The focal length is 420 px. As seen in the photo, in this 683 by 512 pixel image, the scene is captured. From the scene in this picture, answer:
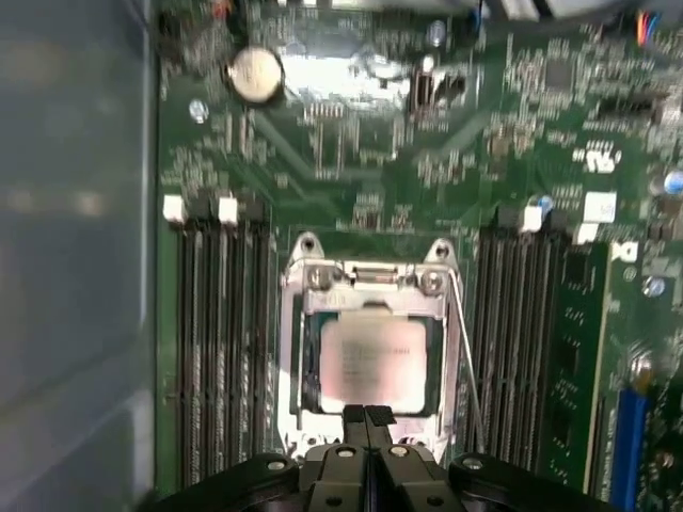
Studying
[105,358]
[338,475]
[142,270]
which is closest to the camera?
[338,475]

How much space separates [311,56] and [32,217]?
0.119m

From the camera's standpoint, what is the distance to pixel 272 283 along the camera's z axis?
0.583 feet

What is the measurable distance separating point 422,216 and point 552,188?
2.24 inches

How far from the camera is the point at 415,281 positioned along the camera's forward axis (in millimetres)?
175

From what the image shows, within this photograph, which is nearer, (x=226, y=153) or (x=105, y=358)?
(x=105, y=358)

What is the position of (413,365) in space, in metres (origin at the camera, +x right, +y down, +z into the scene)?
(0.031, 0.043, 0.176)

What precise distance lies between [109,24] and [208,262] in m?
0.090

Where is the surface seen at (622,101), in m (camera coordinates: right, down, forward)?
(0.119, -0.067, 0.175)

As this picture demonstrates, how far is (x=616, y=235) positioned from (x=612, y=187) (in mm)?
21

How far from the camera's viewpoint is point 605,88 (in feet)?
0.575

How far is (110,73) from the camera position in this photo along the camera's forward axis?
14.1 centimetres

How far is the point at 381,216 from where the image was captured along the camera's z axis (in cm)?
17.8

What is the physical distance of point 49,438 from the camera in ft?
0.390

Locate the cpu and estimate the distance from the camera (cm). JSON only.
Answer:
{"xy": [372, 357], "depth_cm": 17.5}

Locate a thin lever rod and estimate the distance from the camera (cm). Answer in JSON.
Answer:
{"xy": [466, 346], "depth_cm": 18.1}

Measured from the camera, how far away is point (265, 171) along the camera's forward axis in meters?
0.176

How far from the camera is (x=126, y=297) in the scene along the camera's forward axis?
6.27 inches

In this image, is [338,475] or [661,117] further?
[661,117]
